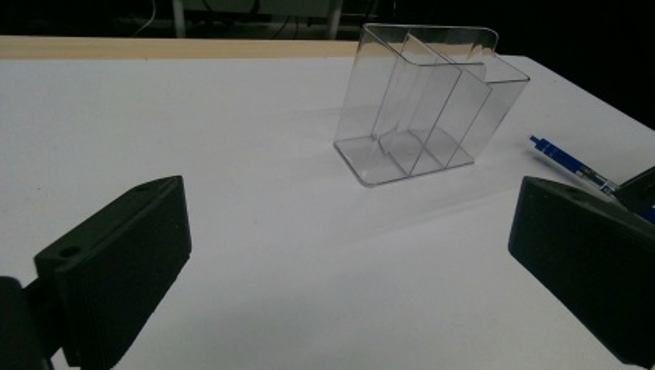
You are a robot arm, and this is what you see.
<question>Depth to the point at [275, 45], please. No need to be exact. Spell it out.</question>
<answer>forty-six centimetres</answer>
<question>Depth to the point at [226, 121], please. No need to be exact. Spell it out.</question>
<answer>twenty-nine centimetres</answer>
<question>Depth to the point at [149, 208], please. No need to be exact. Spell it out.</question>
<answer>seven centimetres</answer>
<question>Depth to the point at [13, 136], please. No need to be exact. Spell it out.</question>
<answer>twenty-three centimetres</answer>
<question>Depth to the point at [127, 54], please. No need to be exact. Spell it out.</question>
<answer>thirty-eight centimetres</answer>
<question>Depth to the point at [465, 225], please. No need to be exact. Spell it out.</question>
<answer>twenty-five centimetres</answer>
